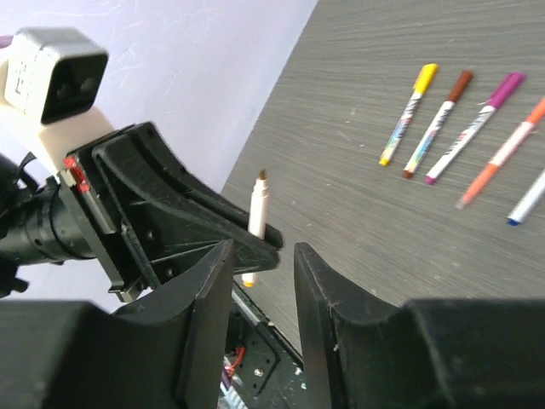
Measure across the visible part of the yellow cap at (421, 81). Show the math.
True size: about 3.9 cm
Opposite edges: (416, 92), (432, 64)
Apparent size = sqrt((432 - 416)^2 + (92 - 64)^2) = 32 px
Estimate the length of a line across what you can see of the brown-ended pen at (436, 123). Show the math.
True size: about 13.9 cm
Opposite edges: (404, 177), (469, 71)
Apparent size = sqrt((469 - 404)^2 + (177 - 71)^2) = 124 px
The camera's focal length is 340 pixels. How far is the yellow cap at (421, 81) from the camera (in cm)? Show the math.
Depth = focal length * true size / apparent size = 340 * 3.9 / 32 = 41.4 cm
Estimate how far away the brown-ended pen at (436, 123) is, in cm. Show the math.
Depth = focal length * true size / apparent size = 340 * 13.9 / 124 = 38.1 cm
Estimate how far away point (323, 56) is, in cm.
60.4
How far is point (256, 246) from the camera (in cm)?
20.3
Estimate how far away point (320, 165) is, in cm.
52.1
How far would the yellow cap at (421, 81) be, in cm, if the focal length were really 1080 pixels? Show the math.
Depth = focal length * true size / apparent size = 1080 * 3.9 / 32 = 131.6 cm
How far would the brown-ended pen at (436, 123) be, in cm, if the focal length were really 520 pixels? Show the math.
Depth = focal length * true size / apparent size = 520 * 13.9 / 124 = 58.3 cm
